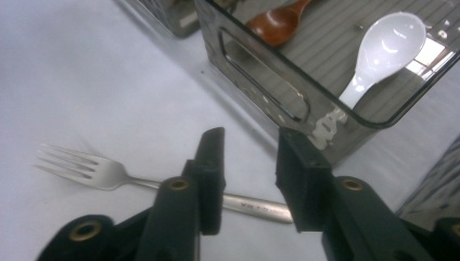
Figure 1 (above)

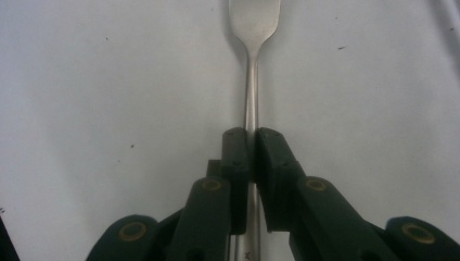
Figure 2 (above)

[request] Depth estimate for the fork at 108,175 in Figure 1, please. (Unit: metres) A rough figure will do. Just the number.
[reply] 0.19
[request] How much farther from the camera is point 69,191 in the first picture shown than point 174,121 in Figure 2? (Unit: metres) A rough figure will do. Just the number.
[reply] 0.07
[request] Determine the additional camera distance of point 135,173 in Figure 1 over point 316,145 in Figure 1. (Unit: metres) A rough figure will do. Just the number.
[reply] 0.03
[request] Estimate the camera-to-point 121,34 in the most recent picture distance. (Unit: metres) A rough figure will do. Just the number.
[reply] 0.12
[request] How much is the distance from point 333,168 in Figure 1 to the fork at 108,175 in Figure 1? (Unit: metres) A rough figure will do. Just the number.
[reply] 0.17
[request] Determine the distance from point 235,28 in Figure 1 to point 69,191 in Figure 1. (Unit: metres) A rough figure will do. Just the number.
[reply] 0.17
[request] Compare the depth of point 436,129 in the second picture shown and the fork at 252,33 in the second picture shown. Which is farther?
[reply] point 436,129 in the second picture shown
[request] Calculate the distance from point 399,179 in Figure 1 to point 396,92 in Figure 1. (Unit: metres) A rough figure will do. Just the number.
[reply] 0.07
